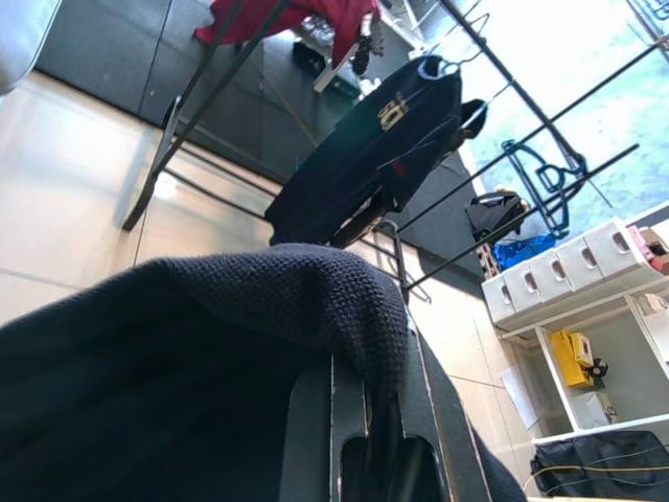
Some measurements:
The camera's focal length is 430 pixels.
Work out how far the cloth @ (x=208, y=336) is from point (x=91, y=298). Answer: Roughly 1.0 inches in a straight line.
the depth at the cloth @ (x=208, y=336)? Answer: Depth: 3.7 inches.
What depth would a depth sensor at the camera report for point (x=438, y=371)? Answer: Close to 3.0 inches.
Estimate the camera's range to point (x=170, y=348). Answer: About 3.8 inches.
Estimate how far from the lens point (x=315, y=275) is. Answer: Roughly 3.0 inches.
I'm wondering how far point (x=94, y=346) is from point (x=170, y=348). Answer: 0.6 inches or so.
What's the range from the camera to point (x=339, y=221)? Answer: About 45.3 inches.
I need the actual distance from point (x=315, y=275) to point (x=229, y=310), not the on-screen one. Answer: 0.7 inches
